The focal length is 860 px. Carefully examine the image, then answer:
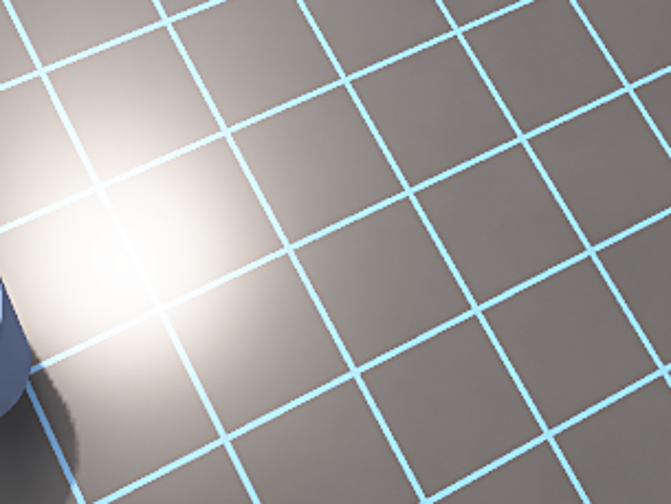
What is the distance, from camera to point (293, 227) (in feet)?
1.18

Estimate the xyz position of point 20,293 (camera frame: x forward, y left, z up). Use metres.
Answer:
(0.339, 0.125, -0.017)

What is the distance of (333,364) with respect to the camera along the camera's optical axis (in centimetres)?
34.5

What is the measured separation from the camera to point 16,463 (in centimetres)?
31.9

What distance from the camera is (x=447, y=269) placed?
36.3cm

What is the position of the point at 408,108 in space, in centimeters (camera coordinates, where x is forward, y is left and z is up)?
(38.4, -3.2, 6.2)

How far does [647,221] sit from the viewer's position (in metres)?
0.38

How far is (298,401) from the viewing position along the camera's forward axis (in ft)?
1.11

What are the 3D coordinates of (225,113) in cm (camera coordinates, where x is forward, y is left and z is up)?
(37.3, 4.7, 5.9)

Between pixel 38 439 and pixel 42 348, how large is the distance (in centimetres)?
3.5

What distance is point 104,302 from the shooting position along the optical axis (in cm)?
34.2

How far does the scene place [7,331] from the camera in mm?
263

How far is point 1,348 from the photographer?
258 mm
